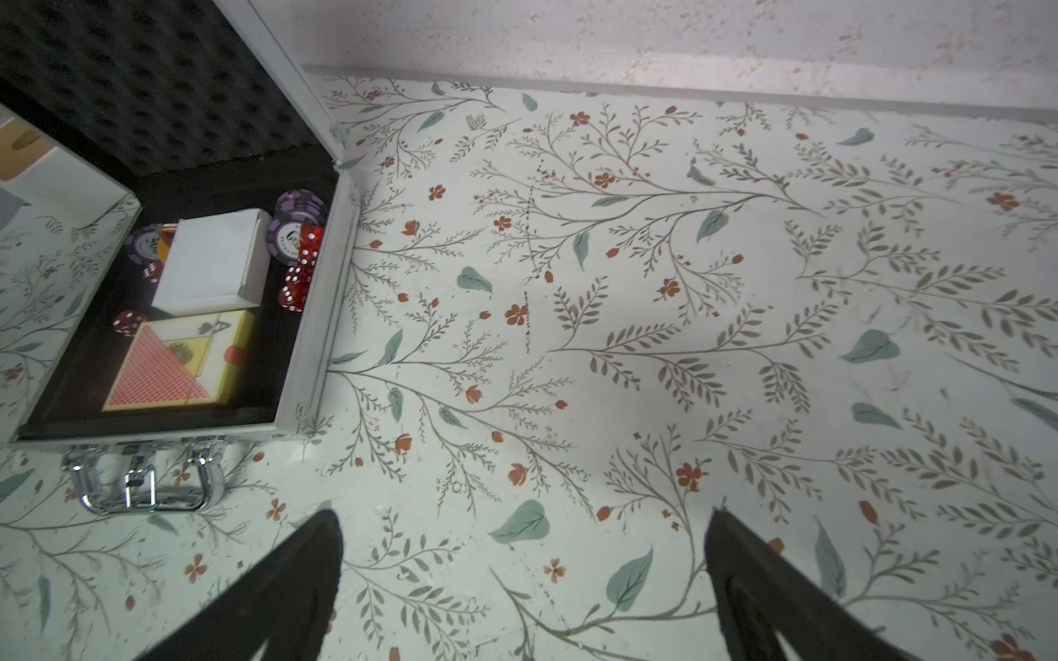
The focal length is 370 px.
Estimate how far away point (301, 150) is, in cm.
33.0
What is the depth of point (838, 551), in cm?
18.3
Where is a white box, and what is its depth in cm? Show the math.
Location: (215, 271)
Opposite edges: (163, 268), (269, 256)
Size in the image = √((269 − 163)² + (268 − 256)²) = 107 px
Physical size ≈ 8.8 cm
Depth = focal length × physical size / size in the image = 370 × 8.8 / 107 = 30.4 cm
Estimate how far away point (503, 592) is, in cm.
19.8
